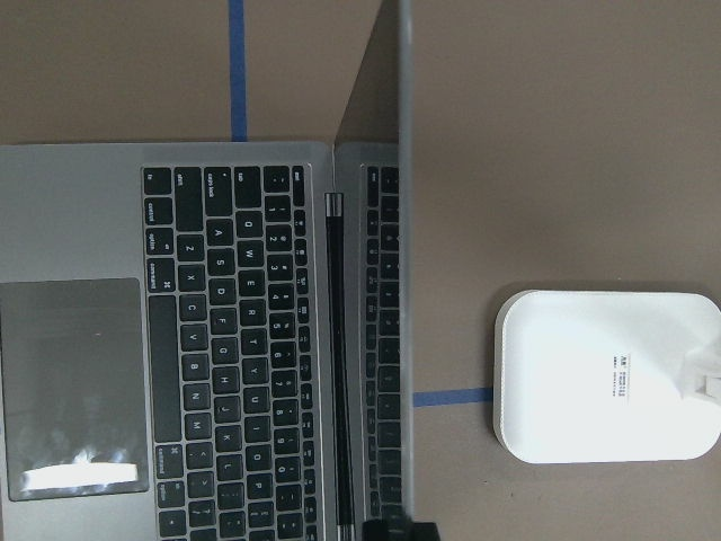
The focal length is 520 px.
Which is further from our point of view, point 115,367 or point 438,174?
point 438,174

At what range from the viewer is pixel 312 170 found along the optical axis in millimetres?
345

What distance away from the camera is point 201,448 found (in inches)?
13.22

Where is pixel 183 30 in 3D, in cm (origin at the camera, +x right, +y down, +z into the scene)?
(-11.5, -15.7, 33.9)

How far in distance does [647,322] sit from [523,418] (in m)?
0.112

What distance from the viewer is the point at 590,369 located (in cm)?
36.5

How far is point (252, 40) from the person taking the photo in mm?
345

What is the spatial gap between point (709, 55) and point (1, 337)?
1.726 ft

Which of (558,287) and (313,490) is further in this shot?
(558,287)

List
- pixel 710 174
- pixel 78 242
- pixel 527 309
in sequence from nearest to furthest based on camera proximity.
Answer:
pixel 78 242 < pixel 527 309 < pixel 710 174

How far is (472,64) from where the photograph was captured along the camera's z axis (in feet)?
1.194

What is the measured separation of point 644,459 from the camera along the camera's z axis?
0.373m

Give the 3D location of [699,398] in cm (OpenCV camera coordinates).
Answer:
(23.1, 8.6, 35.6)

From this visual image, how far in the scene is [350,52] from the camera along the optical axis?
353 mm

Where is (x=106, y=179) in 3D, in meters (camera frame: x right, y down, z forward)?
(-0.159, -0.058, 0.328)

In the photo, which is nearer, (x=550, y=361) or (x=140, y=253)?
(x=140, y=253)

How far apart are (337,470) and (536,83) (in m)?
0.301

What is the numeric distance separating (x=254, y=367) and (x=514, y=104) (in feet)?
0.836

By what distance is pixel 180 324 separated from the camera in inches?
13.16

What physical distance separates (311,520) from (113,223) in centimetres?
23.1

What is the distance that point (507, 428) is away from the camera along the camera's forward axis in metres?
0.360

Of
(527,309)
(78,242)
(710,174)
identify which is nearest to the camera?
(78,242)

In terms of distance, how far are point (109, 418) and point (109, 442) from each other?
0.015 meters
